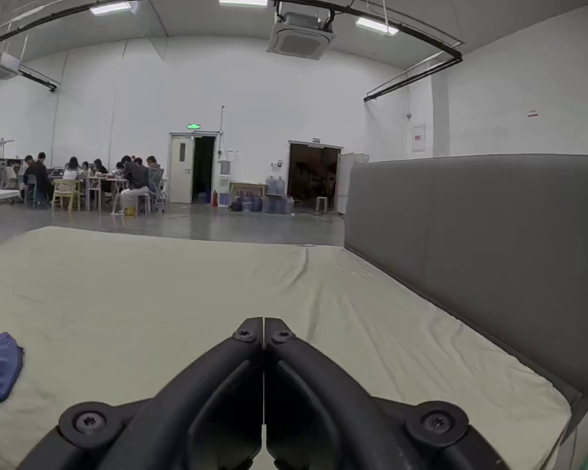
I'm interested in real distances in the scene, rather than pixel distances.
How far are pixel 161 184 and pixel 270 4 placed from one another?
5.258 meters

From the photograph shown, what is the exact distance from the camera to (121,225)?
3.452 m

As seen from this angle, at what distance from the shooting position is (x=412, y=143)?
7582mm

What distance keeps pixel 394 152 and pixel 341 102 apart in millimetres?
2406

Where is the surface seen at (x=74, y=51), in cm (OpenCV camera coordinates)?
(-730.8, -614.4, 454.8)

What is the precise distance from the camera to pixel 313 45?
3502mm

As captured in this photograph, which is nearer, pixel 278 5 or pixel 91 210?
pixel 278 5

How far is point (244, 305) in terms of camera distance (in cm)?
72.5

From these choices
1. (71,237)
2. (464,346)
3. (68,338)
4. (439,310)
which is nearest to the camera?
(68,338)

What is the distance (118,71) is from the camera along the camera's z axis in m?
5.283

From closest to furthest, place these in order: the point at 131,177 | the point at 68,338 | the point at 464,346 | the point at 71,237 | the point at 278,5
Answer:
1. the point at 68,338
2. the point at 464,346
3. the point at 71,237
4. the point at 278,5
5. the point at 131,177

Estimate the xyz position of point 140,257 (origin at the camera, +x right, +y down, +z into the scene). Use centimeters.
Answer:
(-67.2, 11.5, 97.2)

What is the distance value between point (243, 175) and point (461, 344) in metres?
6.954

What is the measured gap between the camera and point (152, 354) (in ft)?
1.436

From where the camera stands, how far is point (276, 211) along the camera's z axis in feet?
21.555

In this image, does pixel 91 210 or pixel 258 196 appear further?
pixel 258 196

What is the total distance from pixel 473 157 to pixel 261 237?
3522 millimetres

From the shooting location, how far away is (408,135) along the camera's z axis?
775.2cm

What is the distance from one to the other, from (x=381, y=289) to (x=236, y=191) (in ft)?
20.108

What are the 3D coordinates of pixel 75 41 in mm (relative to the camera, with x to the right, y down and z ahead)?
(-6840, -6126, 4156)

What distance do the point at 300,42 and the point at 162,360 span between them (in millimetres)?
4605

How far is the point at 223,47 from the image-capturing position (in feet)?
19.360

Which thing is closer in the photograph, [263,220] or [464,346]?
[464,346]
